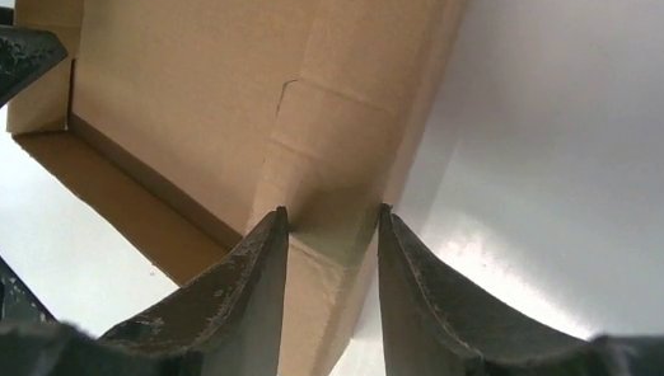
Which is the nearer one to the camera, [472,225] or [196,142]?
[472,225]

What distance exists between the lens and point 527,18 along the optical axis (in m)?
0.143

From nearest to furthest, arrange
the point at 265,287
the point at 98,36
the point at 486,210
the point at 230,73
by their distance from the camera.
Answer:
the point at 265,287 → the point at 486,210 → the point at 230,73 → the point at 98,36

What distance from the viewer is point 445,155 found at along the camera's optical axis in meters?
0.164

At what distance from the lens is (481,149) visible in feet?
0.513

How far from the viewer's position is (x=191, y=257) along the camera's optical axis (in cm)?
22.9

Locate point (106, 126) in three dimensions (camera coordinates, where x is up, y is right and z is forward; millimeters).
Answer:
(30, -110, 266)

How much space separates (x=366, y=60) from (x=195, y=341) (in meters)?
0.095

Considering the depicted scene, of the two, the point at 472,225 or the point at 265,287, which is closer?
the point at 265,287

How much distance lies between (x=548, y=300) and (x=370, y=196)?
5.7 cm

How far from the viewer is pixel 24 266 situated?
35.7 cm

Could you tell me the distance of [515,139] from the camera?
0.150 metres

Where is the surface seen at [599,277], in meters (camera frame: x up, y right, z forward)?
(-0.023, 0.070, 0.142)

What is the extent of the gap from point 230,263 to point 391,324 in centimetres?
3.4

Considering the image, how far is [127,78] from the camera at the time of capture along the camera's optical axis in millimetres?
250

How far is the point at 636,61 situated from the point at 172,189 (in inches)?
7.48

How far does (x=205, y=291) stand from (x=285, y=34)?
0.416 ft

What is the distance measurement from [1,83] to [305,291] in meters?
0.157

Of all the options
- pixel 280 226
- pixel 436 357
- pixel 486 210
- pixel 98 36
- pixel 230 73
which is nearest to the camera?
pixel 436 357

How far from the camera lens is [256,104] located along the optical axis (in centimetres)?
21.0

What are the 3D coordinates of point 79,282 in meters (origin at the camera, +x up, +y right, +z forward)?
(-0.054, -0.143, 0.314)

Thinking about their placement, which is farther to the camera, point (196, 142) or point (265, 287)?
point (196, 142)

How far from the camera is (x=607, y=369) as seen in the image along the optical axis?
0.106ft
